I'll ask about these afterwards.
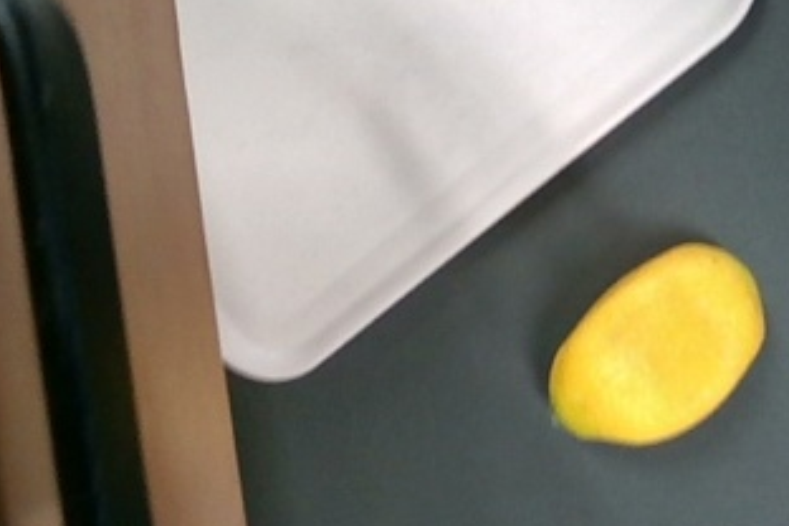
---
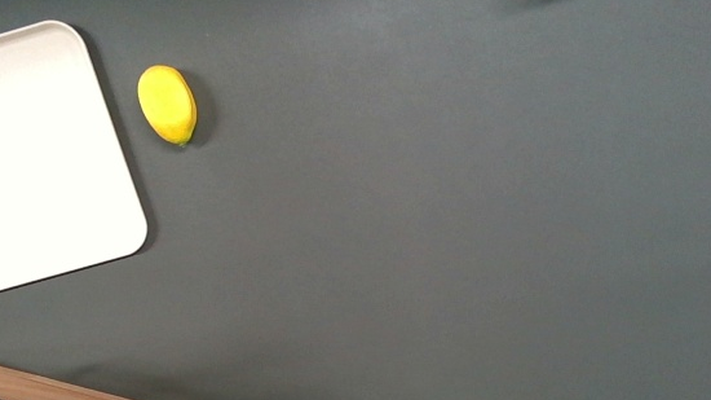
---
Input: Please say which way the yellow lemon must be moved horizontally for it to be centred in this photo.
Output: right
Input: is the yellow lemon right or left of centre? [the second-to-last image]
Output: right
